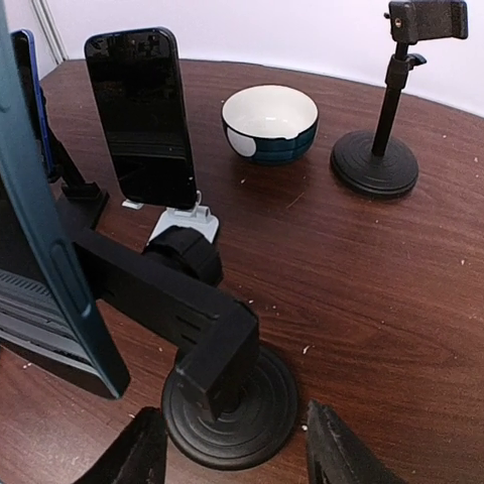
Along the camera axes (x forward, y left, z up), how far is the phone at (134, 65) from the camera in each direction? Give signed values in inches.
(7.9, 2.5, 4.5)
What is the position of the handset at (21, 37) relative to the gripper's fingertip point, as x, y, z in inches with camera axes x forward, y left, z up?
(5.2, 7.2, 9.1)
